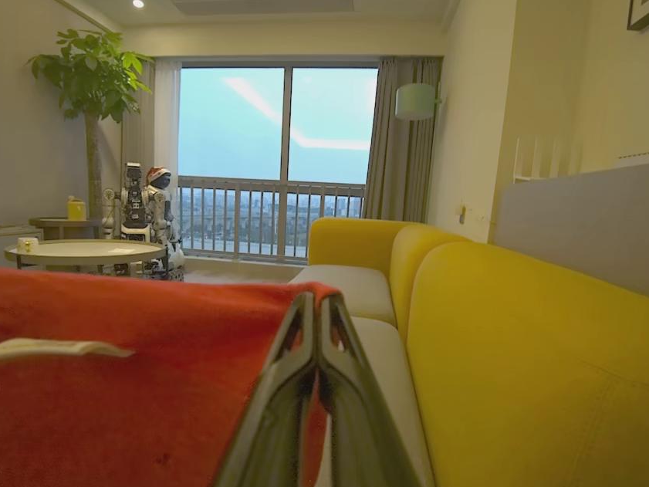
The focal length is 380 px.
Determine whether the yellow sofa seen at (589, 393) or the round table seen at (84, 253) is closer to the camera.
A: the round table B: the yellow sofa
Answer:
B: the yellow sofa
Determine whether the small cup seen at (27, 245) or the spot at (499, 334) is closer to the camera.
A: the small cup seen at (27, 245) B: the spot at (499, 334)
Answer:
B: the spot at (499, 334)
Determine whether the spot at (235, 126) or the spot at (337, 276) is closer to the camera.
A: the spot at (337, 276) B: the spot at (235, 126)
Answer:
A: the spot at (337, 276)
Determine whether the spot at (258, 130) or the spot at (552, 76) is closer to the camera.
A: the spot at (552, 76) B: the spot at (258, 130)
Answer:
A: the spot at (552, 76)
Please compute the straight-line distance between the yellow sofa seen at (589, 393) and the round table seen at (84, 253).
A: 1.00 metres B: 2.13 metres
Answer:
B: 2.13 metres
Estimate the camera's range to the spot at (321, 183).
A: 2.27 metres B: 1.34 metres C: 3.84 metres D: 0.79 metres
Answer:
C: 3.84 metres
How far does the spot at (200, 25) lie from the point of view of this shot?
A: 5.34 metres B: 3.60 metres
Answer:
B: 3.60 metres
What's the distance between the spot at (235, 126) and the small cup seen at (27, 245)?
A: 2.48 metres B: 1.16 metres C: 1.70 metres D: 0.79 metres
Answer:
A: 2.48 metres
